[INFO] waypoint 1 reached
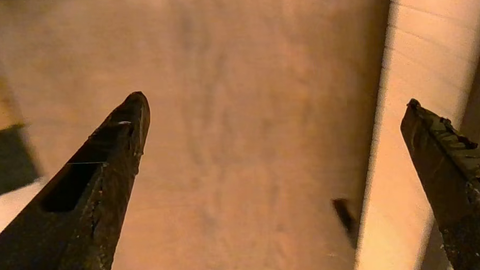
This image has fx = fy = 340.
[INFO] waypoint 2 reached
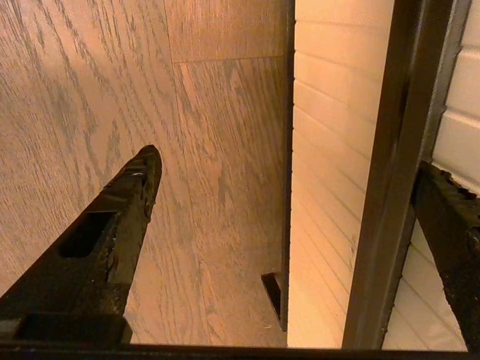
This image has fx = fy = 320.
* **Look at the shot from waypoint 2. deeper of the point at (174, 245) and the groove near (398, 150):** the point at (174, 245)
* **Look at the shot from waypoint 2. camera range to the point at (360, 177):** 177 mm
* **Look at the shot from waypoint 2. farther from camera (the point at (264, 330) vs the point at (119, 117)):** the point at (264, 330)
